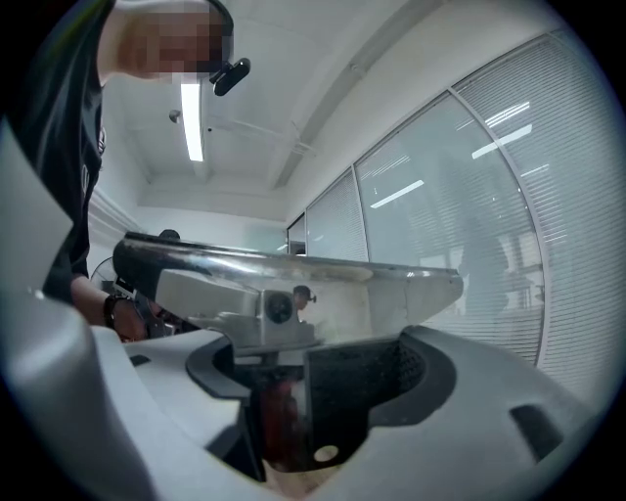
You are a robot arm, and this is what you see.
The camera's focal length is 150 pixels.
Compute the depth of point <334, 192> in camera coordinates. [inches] 68 in.
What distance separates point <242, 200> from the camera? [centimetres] 301 cm.
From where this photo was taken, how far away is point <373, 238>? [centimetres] 117 cm.
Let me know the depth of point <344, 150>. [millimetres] 1564 mm.
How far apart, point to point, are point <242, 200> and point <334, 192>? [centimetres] 227 cm.
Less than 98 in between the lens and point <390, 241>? Yes.
